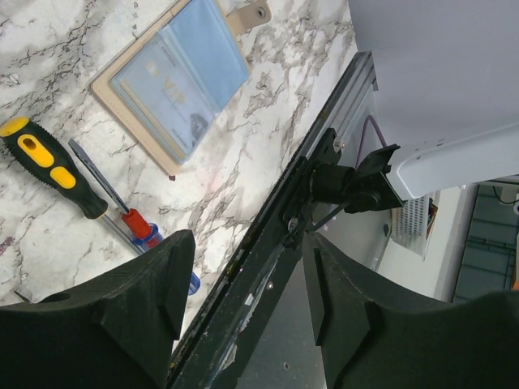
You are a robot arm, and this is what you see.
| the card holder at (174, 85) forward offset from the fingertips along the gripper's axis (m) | 0.175 |
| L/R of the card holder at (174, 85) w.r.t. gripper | left |
